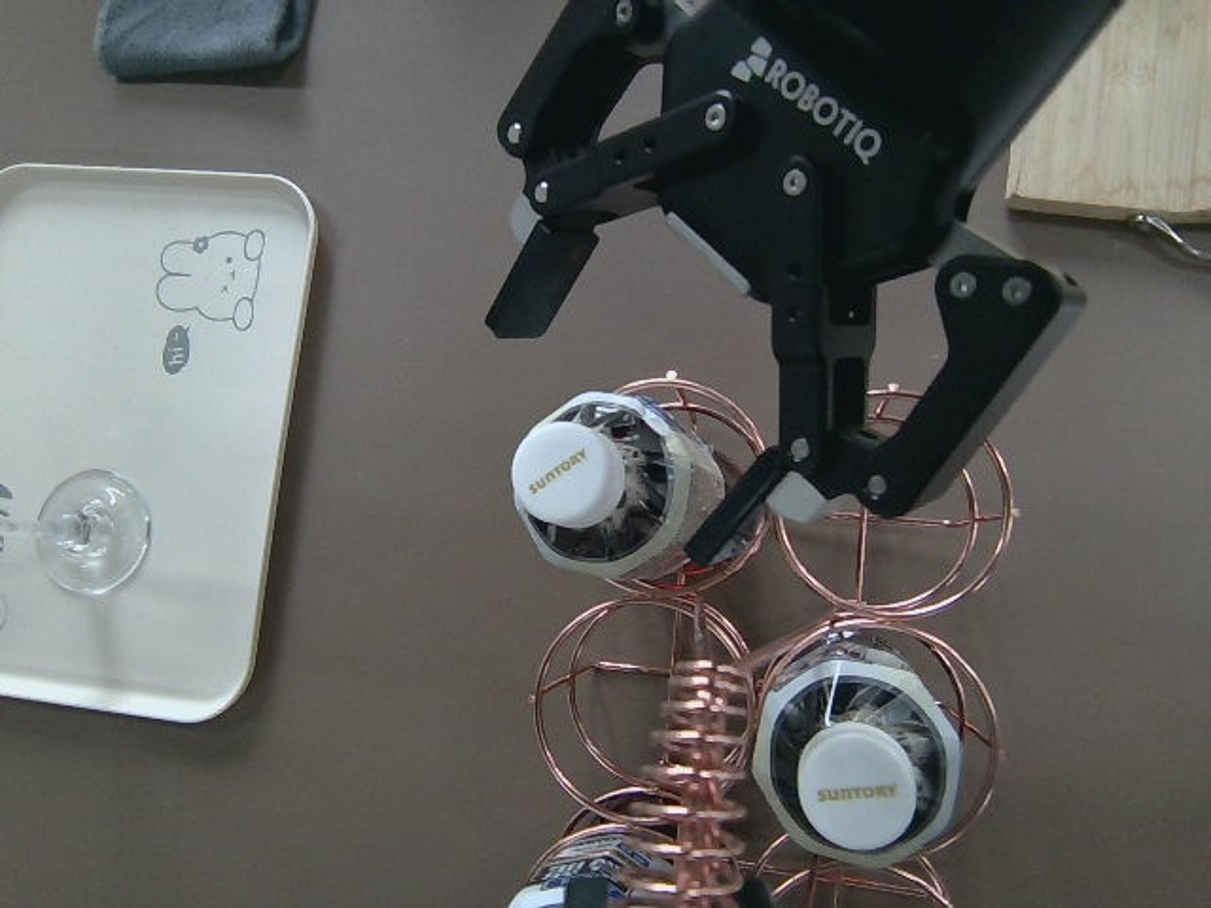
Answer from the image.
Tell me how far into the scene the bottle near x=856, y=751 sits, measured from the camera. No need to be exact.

approximately 11 inches

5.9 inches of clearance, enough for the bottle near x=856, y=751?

yes

